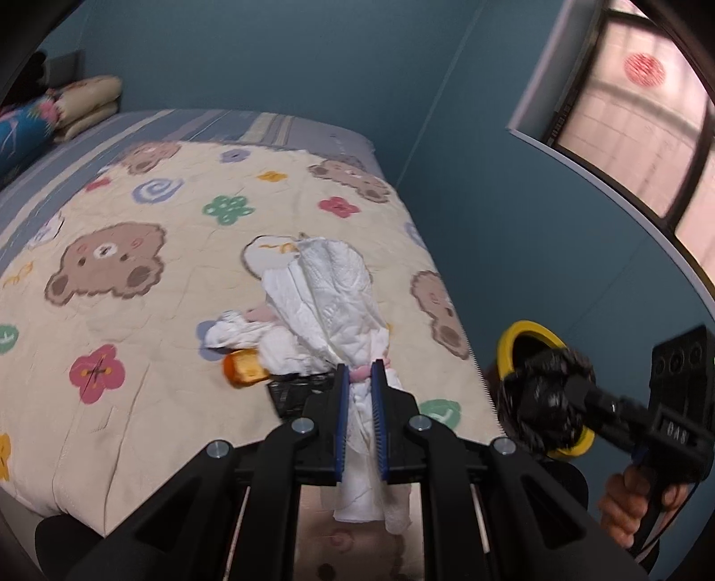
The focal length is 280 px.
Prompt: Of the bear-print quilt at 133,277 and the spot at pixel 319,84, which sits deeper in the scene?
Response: The spot at pixel 319,84.

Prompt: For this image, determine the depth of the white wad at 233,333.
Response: Around 276 mm.

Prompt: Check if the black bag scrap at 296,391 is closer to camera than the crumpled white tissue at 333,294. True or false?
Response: False.

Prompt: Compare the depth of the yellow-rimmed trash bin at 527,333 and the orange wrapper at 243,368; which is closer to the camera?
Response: The orange wrapper.

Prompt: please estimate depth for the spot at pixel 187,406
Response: Around 219 mm.

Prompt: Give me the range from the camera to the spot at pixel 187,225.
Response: Around 389 mm.

